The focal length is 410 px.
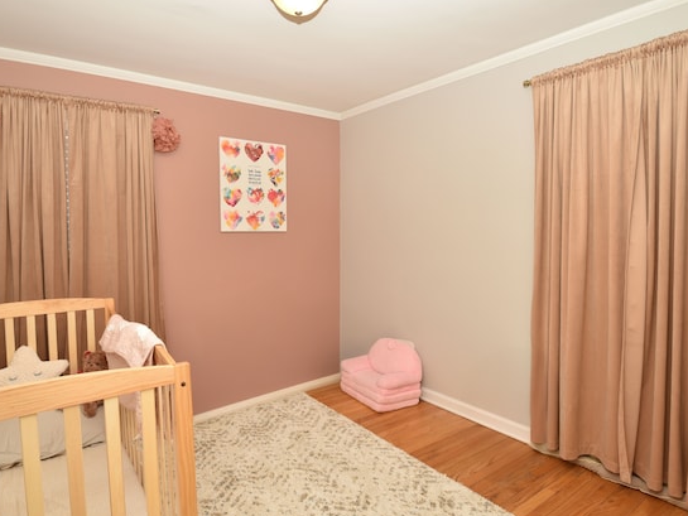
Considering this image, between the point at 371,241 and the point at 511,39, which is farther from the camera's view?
the point at 371,241

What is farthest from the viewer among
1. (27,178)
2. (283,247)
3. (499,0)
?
(283,247)

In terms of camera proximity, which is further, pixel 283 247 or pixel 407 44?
pixel 283 247

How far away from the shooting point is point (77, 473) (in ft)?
3.46

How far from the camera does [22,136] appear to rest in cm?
230

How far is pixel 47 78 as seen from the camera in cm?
240

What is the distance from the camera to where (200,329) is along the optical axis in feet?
9.94

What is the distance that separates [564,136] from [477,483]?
1923 mm

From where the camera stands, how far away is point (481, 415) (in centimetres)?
285

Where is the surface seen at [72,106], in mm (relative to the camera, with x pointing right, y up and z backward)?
(-1613, 900, -2429)

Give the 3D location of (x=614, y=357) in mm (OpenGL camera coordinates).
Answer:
(1364, -504, -2117)

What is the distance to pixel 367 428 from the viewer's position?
9.25ft

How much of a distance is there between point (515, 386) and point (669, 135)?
63.4 inches

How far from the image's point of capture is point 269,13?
6.43 ft

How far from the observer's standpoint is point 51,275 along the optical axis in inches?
93.0

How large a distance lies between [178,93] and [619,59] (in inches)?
104

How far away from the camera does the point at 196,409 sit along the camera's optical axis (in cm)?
300

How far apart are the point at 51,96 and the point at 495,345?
10.2 feet

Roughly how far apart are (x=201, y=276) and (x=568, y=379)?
245cm

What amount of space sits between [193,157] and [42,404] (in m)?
2.24

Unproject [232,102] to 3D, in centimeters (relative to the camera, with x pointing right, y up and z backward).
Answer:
(-84, 117, -311)

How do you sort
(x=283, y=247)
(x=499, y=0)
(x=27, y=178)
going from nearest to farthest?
(x=499, y=0) < (x=27, y=178) < (x=283, y=247)

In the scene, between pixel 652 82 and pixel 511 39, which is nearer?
pixel 652 82
